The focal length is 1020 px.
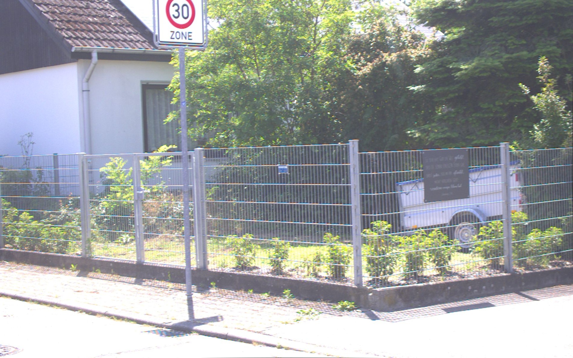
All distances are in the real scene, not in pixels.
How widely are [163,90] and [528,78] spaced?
797 centimetres

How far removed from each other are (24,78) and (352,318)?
13.6 metres

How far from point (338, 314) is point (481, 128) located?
7198mm

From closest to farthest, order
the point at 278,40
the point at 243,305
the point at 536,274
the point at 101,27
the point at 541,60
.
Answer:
1. the point at 243,305
2. the point at 536,274
3. the point at 541,60
4. the point at 278,40
5. the point at 101,27

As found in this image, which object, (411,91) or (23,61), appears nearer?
(411,91)

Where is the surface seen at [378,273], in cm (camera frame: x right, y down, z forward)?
(95, 98, 1032)

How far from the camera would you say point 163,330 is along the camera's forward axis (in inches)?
386

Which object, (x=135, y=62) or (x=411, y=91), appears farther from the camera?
(x=135, y=62)

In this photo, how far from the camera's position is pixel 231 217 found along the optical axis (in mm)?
17580

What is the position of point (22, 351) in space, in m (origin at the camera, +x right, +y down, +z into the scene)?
(-2.22, 1.49, 8.67)

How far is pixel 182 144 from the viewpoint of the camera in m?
21.1

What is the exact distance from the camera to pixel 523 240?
11398 mm

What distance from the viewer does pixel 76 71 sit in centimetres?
1963

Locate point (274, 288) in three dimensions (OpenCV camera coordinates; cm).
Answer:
(-11, 120, 1094)

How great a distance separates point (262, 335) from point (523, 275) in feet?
12.0

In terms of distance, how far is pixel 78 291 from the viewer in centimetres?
1226

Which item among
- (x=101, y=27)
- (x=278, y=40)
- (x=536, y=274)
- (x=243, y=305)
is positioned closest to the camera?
(x=243, y=305)

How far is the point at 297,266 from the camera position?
12.2 metres

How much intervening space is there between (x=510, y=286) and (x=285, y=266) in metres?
2.45

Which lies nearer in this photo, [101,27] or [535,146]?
[535,146]

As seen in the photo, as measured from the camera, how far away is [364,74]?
680 inches

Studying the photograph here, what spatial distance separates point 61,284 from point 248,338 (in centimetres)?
471

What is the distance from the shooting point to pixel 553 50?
598 inches
